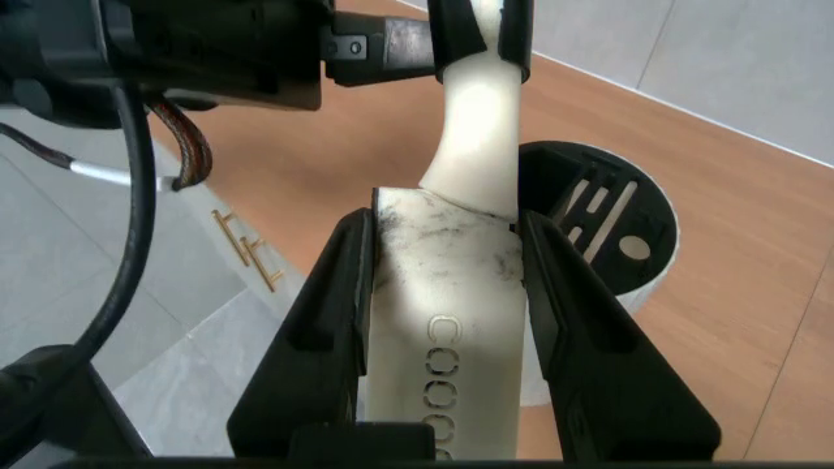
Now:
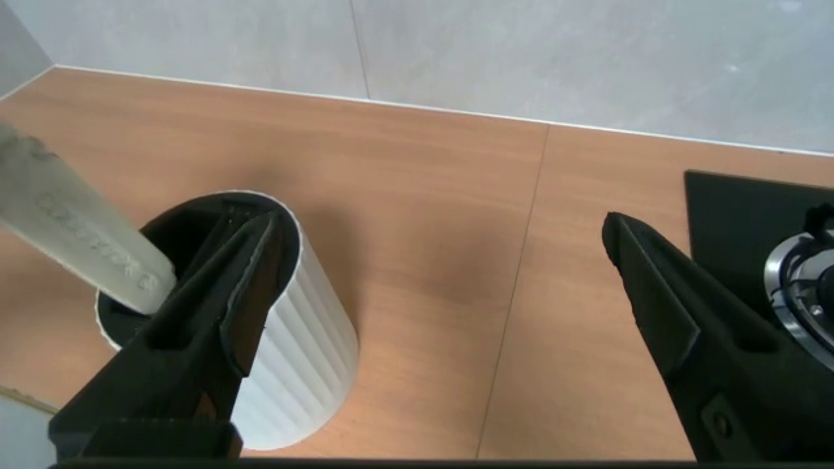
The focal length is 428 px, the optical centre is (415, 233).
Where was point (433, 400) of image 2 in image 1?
hidden
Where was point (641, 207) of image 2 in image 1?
out of view
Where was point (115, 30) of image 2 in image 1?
out of view
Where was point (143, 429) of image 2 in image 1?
on the gripper
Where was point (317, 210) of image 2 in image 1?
hidden
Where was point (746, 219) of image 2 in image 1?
out of view
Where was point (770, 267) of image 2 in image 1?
out of view
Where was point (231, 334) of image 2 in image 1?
on the gripper
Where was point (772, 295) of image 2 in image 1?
out of view
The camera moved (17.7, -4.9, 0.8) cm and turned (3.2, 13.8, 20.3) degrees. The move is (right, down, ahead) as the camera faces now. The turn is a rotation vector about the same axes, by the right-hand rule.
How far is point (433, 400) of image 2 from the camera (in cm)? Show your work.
In image 1: hidden, so can't triangulate
Depth by eye ≈ 43.5 cm
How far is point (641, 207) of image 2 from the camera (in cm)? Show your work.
In image 1: out of view, so can't triangulate
Depth by eye ≈ 57.0 cm
